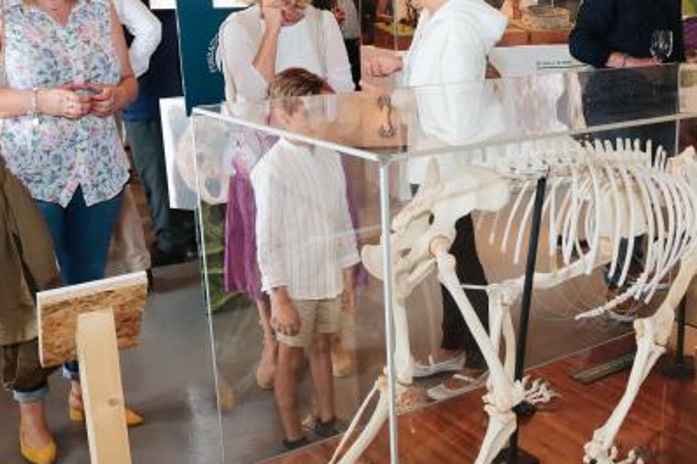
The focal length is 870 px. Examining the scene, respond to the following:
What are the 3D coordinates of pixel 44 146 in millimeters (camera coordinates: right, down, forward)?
(-926, -266, 2815)

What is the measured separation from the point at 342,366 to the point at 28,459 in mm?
1676

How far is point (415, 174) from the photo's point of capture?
5.42 ft

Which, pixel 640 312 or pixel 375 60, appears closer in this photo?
pixel 640 312

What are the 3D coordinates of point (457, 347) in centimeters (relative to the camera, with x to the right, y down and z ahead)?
(28, 30, 222)

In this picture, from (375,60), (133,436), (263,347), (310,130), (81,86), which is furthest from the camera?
(375,60)

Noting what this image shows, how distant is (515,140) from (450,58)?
121cm

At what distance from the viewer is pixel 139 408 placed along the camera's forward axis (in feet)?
11.6

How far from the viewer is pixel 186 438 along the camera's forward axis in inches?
128

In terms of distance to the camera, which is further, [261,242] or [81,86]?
[81,86]

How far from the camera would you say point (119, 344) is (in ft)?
6.75

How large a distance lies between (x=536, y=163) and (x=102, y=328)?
3.43 ft

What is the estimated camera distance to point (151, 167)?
205 inches

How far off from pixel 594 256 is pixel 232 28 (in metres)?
1.80

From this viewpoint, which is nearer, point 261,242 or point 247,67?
point 261,242

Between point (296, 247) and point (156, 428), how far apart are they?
1.71 meters

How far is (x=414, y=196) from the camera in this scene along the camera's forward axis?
5.81ft

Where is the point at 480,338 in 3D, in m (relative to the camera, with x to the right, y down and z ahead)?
(0.29, 0.24, 1.91)

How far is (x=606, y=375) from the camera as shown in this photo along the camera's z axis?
2.86 meters

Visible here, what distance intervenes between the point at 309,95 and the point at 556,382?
4.20 ft

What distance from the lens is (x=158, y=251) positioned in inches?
210

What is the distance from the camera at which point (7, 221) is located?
2729mm

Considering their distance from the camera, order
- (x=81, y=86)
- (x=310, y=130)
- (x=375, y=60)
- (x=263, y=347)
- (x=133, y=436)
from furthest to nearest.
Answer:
(x=375, y=60)
(x=133, y=436)
(x=81, y=86)
(x=263, y=347)
(x=310, y=130)
